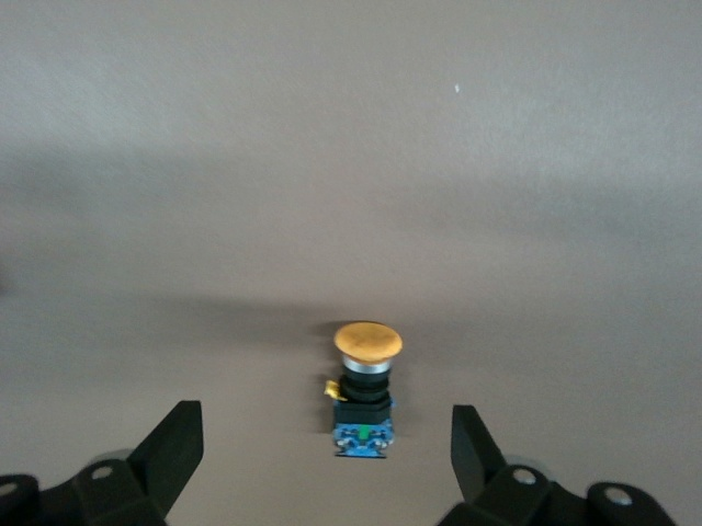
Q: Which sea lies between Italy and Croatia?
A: The Adriatic Sea lies between Italy and Croatia.
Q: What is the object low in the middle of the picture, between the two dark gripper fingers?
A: It looks like a push-button switch with a yellow-orange mushroom-shaped top.
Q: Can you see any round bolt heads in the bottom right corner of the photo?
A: Yes, you can.
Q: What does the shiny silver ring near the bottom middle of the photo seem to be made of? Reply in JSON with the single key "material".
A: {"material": "metal"}
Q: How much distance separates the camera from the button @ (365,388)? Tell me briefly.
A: 24.8 centimetres, roughly.
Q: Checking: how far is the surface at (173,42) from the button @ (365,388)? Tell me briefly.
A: I get 21.8 centimetres.
